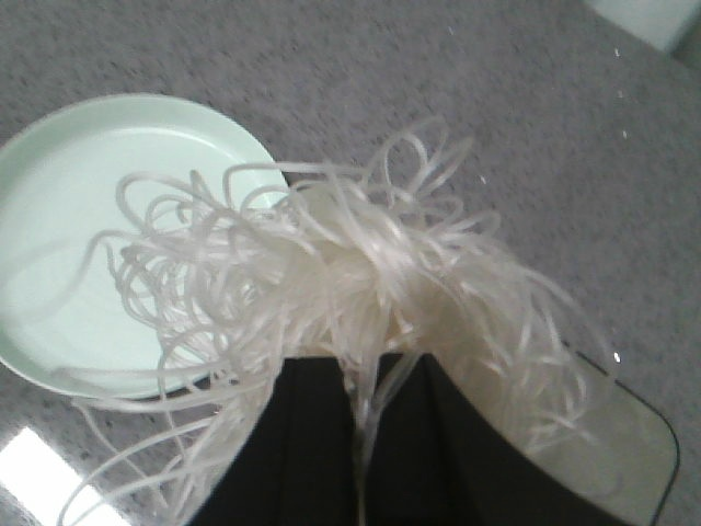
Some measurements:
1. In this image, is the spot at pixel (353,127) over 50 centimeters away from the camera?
No.
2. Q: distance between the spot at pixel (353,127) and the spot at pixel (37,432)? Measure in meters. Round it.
0.26 meters.
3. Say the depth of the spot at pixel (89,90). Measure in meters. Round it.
0.37 meters.
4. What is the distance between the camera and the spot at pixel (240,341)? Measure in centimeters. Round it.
15 centimeters.
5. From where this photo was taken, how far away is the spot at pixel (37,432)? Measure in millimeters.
274 millimeters.
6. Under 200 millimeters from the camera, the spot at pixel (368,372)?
Yes.
